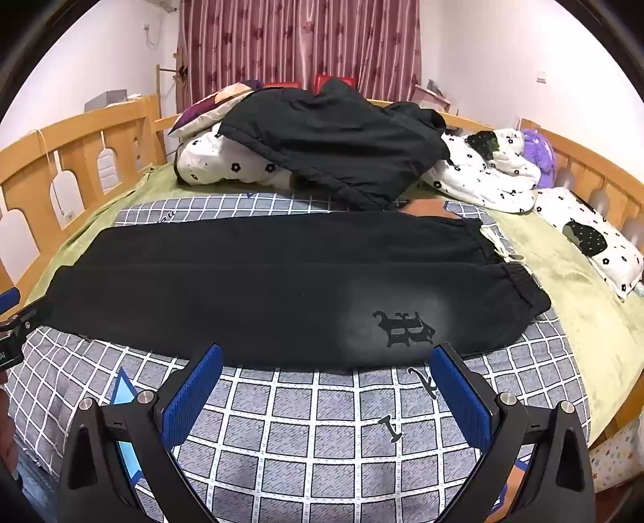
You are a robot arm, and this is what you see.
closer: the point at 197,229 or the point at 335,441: the point at 335,441
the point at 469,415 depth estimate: 2.5 in
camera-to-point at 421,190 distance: 26.9 in
